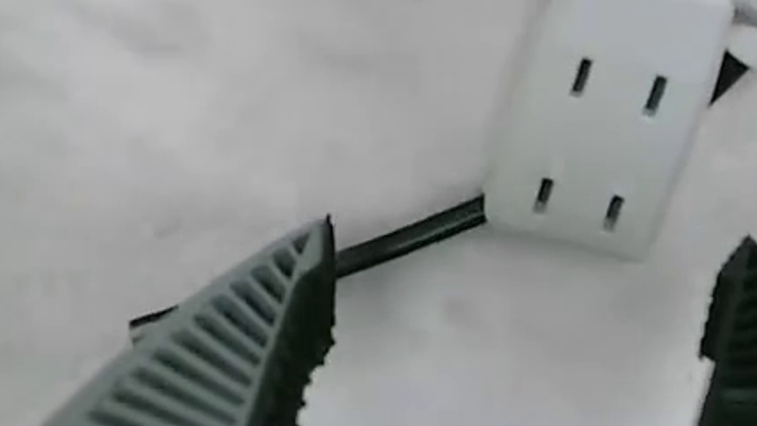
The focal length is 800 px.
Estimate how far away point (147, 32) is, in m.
0.149
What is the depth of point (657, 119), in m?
0.139
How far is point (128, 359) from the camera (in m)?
0.093
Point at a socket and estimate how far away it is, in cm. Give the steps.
Location: (602, 110)
Edge pixels: (520, 65), (694, 131)
Span in the image = √((694 - 520)² + (131 - 65)²) = 186 px
Actual span ≈ 3.2 cm
Depth = focal length · actual span / span in the image = 800 · 3.2 / 186 = 13.8 cm
